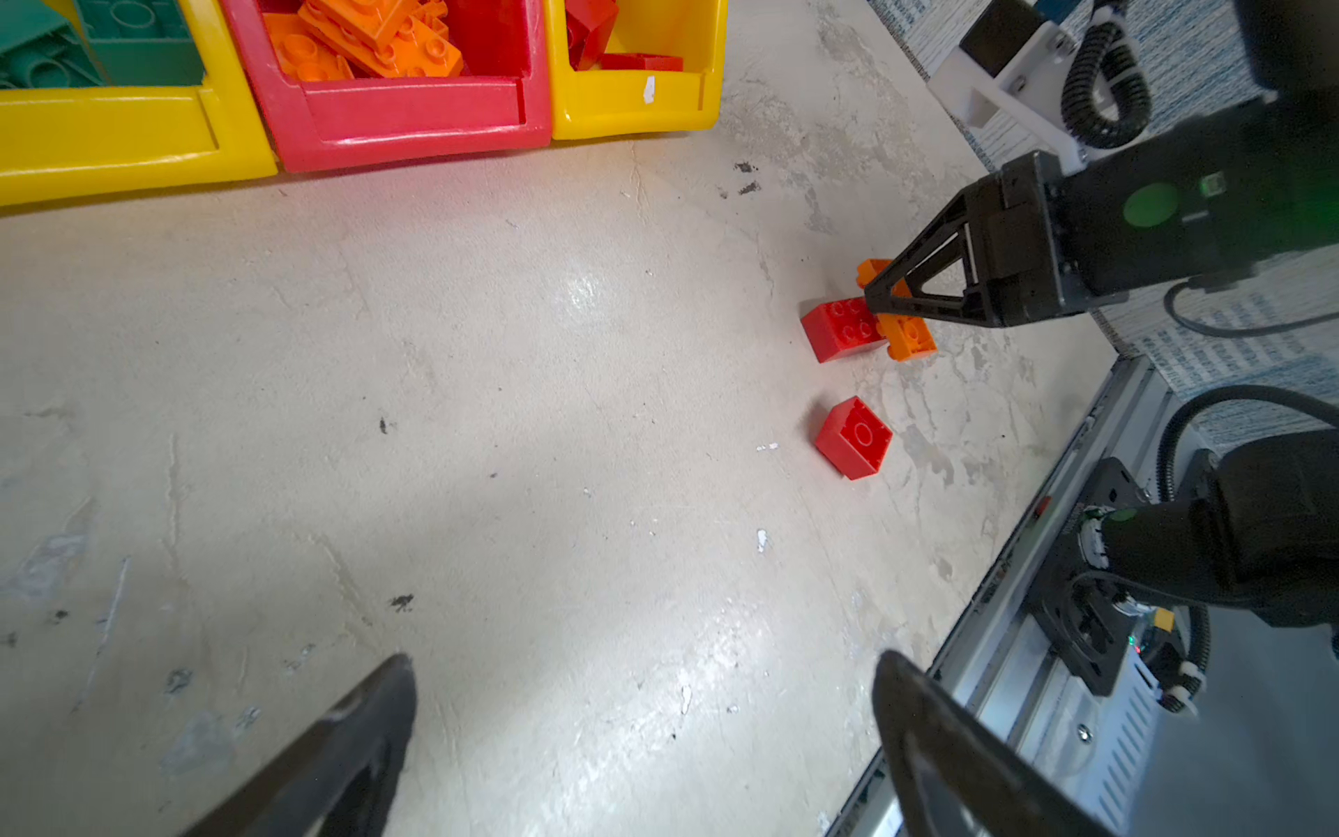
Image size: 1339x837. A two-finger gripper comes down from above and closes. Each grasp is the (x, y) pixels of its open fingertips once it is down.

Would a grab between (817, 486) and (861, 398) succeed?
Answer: Yes

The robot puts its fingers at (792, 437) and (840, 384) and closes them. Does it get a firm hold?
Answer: No

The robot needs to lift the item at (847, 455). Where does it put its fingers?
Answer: [[796, 418], [888, 459]]

